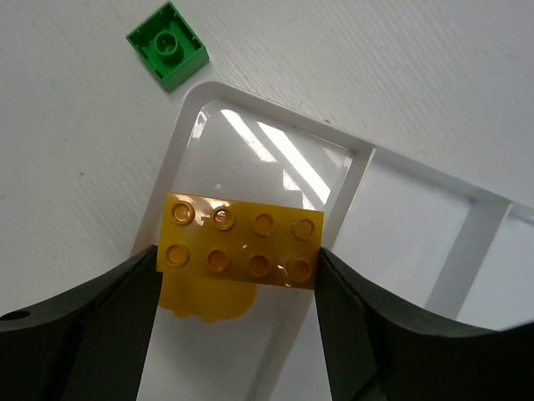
### The tray at (358, 158), left or right of the fingertips, and how much (m)?
Around 0.069 m to the right.

### Looking at this photo, what's the depth of the tray at (358, 158) (m)?
It's 0.204 m away.

### How long is a straight line from the fingertips to the orange brick at (241, 251) (m)?
The fingertips are 0.012 m from the orange brick at (241, 251).

